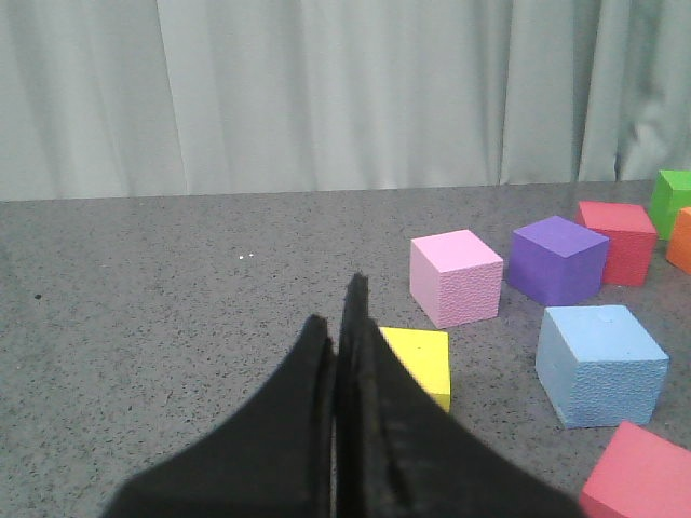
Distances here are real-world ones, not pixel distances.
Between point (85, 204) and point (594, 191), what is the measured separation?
0.701 m

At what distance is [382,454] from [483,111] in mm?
694

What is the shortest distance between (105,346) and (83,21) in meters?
0.425

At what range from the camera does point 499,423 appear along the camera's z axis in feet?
1.233

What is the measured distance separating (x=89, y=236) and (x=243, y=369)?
0.339m

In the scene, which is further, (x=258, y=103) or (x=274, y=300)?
(x=258, y=103)

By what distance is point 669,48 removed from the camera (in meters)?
0.673

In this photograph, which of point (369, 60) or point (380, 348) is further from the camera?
point (369, 60)

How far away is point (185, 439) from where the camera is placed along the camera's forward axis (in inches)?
14.67

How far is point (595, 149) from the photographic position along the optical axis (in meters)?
0.734

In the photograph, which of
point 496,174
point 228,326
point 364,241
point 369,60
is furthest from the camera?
point 496,174

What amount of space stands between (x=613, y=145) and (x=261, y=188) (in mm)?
494

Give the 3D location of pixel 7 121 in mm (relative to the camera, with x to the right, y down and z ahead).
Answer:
(-456, -153, 717)

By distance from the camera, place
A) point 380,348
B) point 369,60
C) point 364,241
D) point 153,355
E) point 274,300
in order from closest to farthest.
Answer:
point 380,348 < point 153,355 < point 274,300 < point 364,241 < point 369,60

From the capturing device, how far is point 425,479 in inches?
2.40

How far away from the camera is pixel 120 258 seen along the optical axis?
605 mm

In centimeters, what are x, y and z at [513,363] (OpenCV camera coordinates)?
(13.5, 10.4, 43.0)

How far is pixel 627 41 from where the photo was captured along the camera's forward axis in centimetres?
66.7

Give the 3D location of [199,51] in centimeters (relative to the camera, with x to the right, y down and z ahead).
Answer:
(-18.6, -23.3, 67.4)

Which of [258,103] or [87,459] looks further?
[258,103]

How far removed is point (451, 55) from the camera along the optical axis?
0.677 metres

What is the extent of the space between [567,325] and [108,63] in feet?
2.030

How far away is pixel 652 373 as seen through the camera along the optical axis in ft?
1.149
